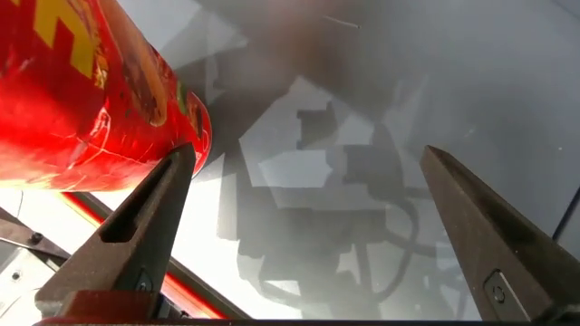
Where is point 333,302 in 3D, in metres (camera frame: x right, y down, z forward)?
(0.027, 0.082, 0.172)

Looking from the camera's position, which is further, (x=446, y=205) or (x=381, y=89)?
(x=381, y=89)

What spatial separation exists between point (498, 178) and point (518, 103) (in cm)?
5.9

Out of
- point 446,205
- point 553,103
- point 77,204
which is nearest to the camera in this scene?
point 446,205

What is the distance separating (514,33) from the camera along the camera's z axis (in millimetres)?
220

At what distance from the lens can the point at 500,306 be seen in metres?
0.08

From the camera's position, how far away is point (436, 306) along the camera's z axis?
0.18 m

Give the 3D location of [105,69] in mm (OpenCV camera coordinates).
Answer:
(-45, -23, 73)

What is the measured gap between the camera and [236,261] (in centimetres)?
17.4

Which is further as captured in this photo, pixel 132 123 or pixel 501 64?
pixel 501 64

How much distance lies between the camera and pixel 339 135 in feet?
0.63

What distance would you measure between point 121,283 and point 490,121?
232mm

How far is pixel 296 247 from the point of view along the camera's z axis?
0.18 meters

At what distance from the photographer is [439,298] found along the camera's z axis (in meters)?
0.18

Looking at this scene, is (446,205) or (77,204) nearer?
(446,205)

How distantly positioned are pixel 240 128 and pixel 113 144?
10.7 cm

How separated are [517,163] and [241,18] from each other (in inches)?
8.33

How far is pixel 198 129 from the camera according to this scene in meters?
0.15

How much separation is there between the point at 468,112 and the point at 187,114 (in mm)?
185

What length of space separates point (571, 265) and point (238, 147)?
15.4 cm

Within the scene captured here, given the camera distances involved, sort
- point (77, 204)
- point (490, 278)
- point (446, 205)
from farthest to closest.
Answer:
point (77, 204) > point (446, 205) > point (490, 278)

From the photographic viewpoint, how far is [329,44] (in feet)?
0.66

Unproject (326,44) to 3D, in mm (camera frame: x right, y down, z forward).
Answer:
(26, -81, 202)
